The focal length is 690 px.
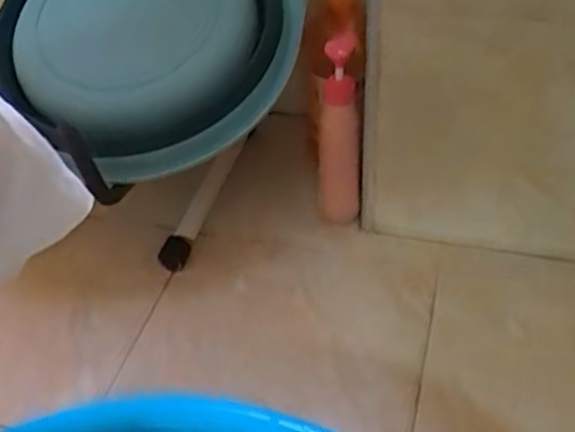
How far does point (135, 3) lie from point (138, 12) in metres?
0.014

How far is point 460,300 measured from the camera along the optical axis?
74.7 cm

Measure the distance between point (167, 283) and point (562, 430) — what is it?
43.8 centimetres

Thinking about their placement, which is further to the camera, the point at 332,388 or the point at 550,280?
the point at 550,280

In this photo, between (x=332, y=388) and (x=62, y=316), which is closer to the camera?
(x=332, y=388)

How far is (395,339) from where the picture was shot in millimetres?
692

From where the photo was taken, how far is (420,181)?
77.1 centimetres

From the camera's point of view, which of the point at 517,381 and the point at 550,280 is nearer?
the point at 517,381

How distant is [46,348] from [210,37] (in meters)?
0.370

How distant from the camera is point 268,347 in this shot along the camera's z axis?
2.394 feet

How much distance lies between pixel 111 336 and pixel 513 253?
46.2 cm

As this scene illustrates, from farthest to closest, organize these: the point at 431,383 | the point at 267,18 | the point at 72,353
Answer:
1. the point at 267,18
2. the point at 72,353
3. the point at 431,383

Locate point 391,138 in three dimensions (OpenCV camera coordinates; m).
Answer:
(0.110, -0.082, 0.730)

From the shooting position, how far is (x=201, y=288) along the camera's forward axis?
803mm

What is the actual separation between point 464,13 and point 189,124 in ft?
0.961

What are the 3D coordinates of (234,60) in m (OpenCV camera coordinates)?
(-0.056, -0.162, 0.718)

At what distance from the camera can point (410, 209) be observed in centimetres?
79.9

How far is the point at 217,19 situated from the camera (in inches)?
28.95

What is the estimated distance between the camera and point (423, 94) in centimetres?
67.1

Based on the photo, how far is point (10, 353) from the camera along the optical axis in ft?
2.363

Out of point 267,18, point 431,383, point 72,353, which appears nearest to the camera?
point 431,383

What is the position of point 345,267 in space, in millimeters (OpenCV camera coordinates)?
(66, 59, 792)

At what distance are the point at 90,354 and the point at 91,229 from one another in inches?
8.37
